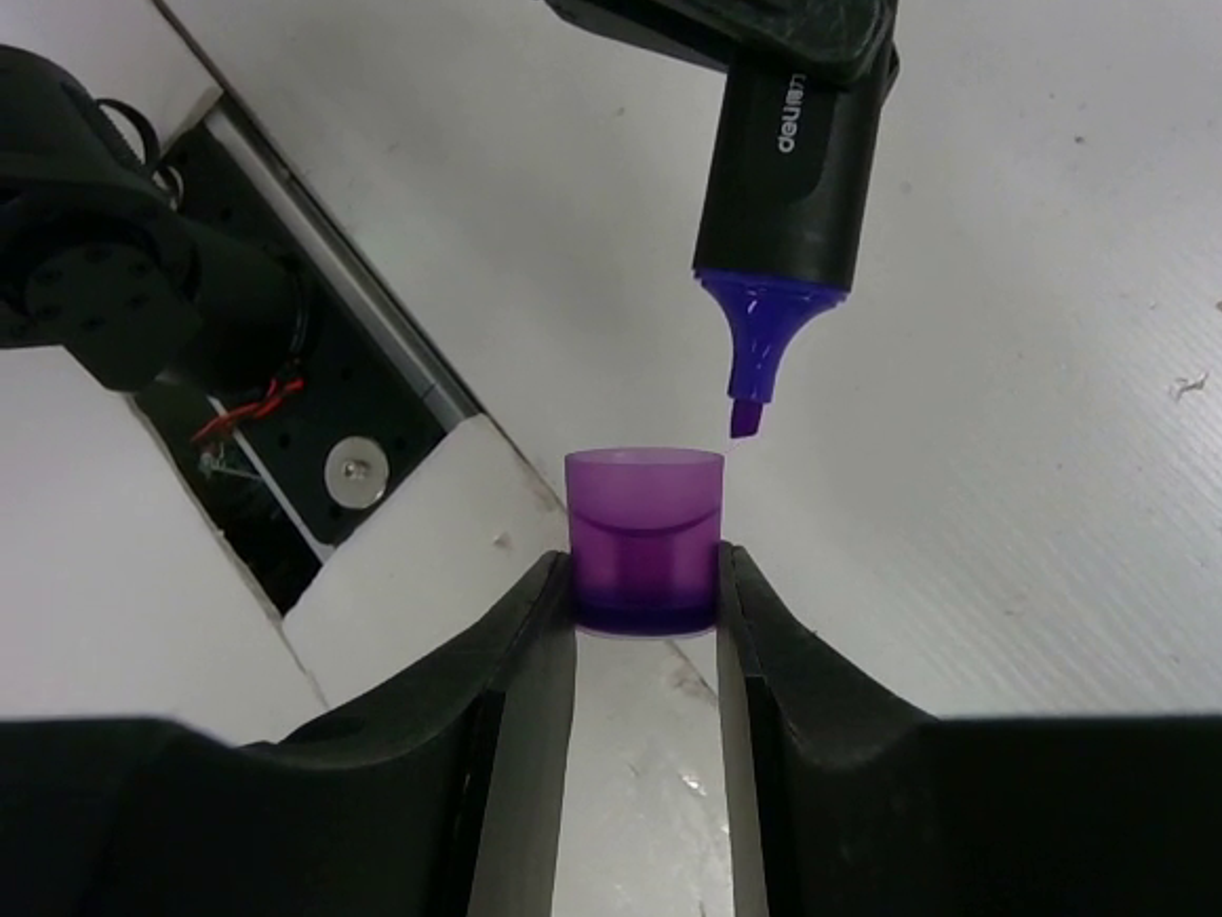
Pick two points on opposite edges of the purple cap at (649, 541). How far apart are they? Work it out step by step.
Physical size ≈ 2.5 cm
Endpoints: (572, 541), (719, 541)
Apparent size = 719 - 572 = 147 px
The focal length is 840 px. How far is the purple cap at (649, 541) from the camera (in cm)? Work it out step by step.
Depth = focal length * physical size / apparent size = 840 * 2.5 / 147 = 14.3 cm
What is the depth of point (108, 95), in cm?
39.5
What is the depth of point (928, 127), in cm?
28.6
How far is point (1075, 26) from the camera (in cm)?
27.4
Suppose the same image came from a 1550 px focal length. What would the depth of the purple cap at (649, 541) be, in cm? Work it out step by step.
Depth = focal length * physical size / apparent size = 1550 * 2.5 / 147 = 26.4 cm
